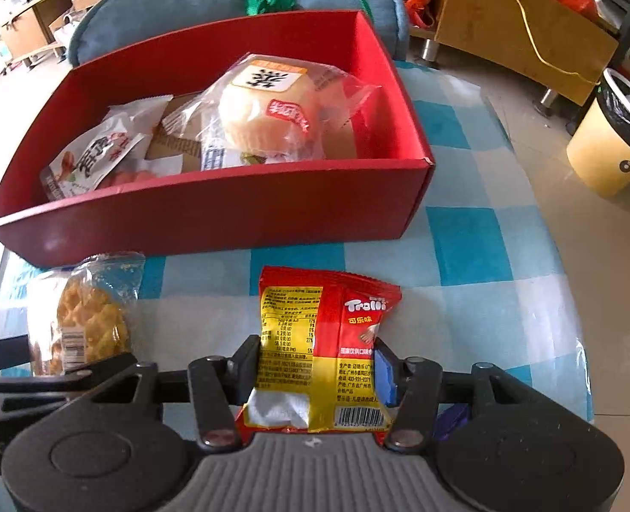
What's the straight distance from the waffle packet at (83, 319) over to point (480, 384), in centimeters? 17.8 cm
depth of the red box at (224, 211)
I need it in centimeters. 14.7 cm
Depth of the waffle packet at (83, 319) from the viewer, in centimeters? 13.4 cm
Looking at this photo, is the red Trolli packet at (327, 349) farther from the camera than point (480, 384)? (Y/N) Y
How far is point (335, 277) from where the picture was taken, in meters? 0.147 m
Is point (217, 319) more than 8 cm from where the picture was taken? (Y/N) Y
